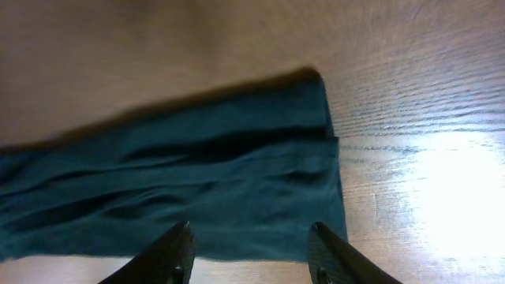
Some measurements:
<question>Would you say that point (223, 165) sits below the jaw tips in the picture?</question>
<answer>no</answer>
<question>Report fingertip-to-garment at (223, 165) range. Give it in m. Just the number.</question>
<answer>0.101</answer>
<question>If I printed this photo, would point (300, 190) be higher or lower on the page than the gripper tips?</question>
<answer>higher</answer>
